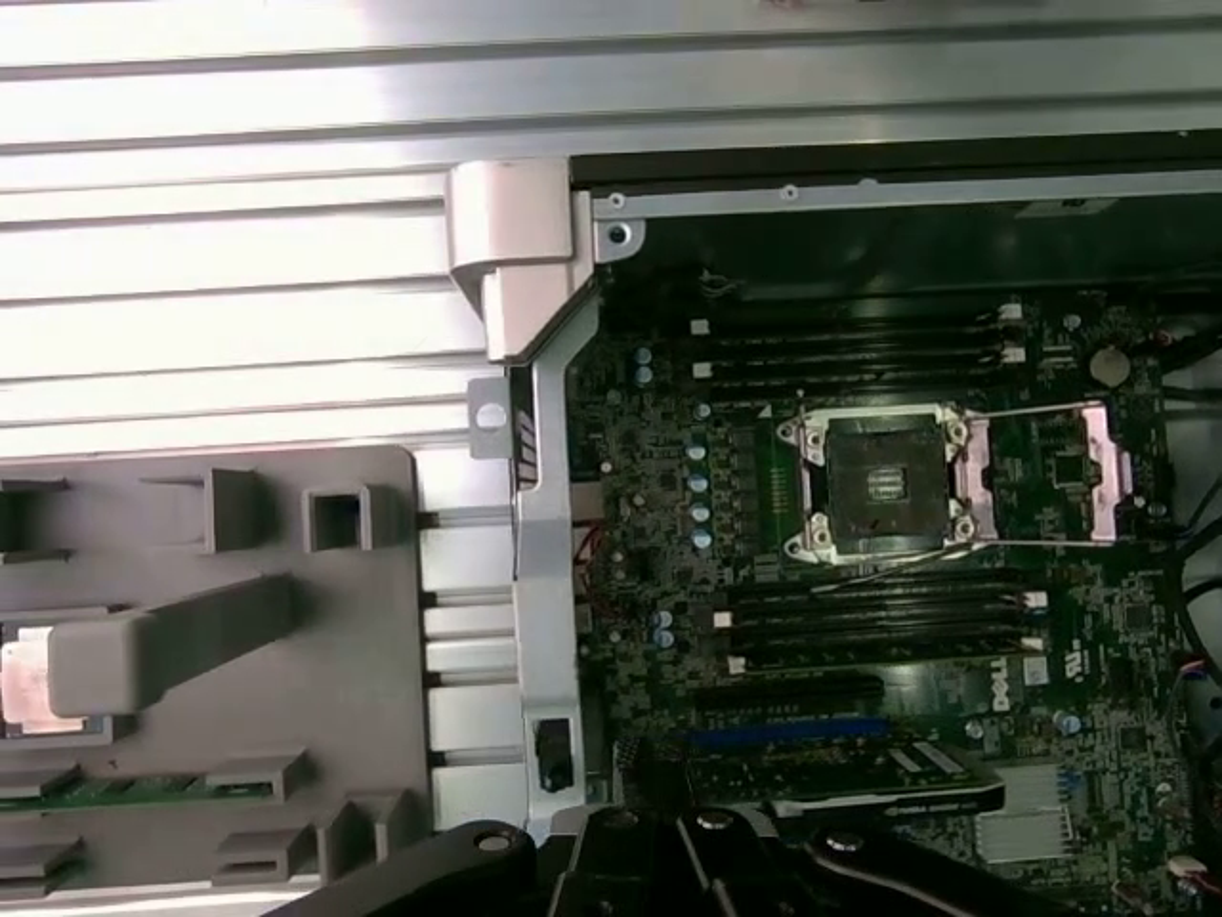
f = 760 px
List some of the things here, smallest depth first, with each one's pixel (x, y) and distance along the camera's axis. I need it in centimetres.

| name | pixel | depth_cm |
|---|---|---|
| CPU socket | [877, 484] | 36.2 |
| green computer motherboard | [1012, 709] | 36.3 |
| gray plastic panel | [327, 713] | 37.0 |

